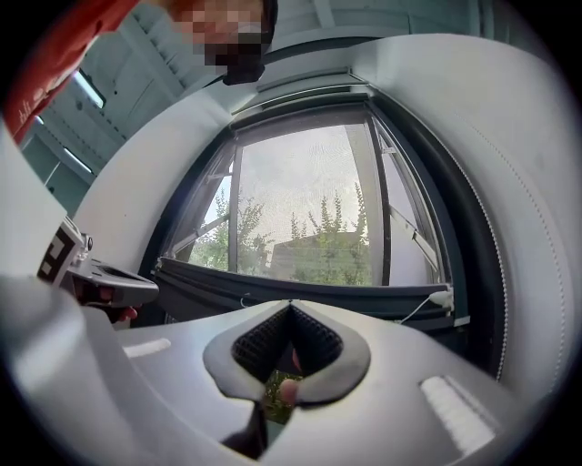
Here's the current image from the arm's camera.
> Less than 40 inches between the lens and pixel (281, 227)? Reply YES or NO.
YES
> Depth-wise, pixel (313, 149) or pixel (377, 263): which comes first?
pixel (377, 263)
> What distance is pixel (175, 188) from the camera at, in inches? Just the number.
15.6
